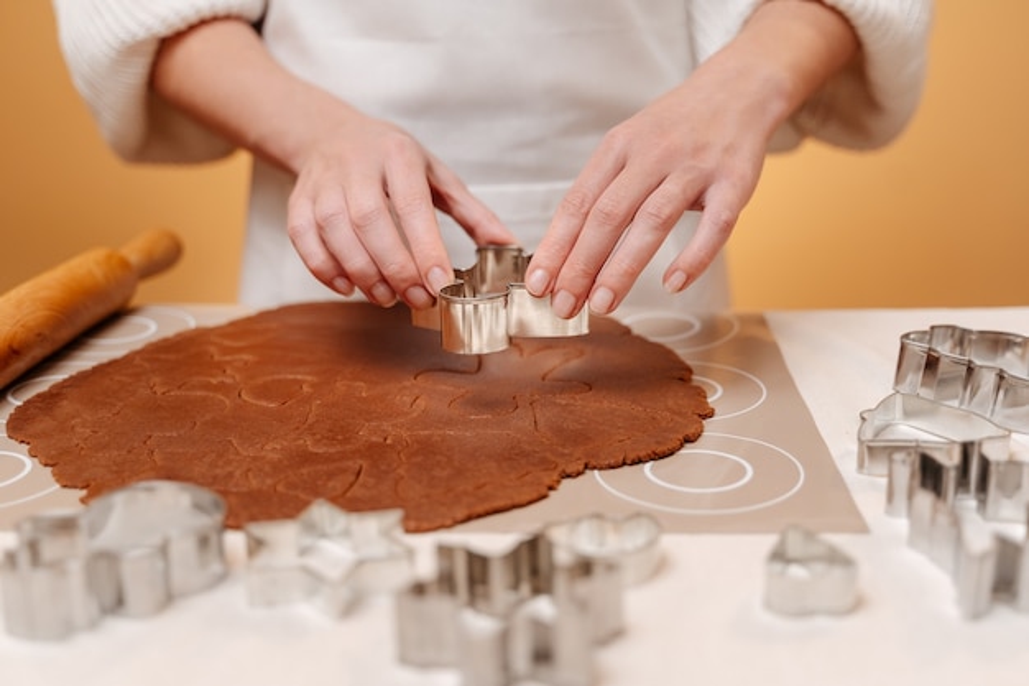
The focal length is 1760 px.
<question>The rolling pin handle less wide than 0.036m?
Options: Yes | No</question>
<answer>Yes</answer>
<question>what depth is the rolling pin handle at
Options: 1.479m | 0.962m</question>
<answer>0.962m</answer>
